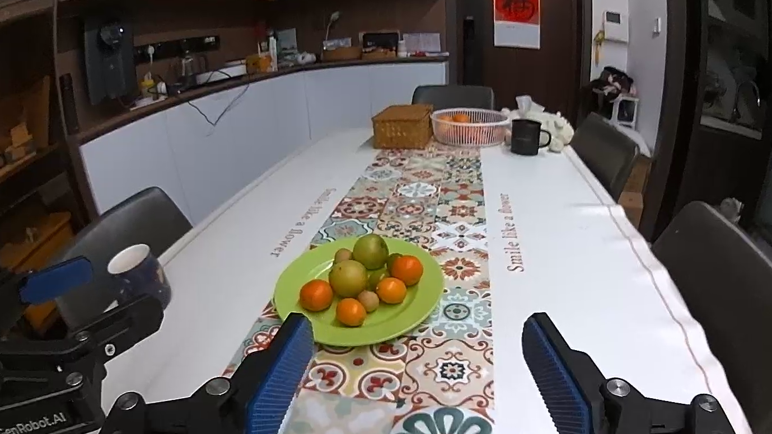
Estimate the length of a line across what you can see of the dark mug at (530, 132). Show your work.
Physical size ≈ 10.2 cm
Endpoints: (530, 119), (530, 155)
Size in pixels = 155 − 119 = 36 px
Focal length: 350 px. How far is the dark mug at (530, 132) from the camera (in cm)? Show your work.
Distance from the camera = focal length × physical size ÷ size in pixels = 350 × 10.2 ÷ 36 = 99.2 cm
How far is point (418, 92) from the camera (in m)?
1.465
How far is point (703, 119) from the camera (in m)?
1.454
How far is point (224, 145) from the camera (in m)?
1.312
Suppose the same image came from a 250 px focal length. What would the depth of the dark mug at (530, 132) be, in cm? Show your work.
Distance from the camera = focal length × physical size ÷ size in pixels = 250 × 10.2 ÷ 36 = 70.8 cm
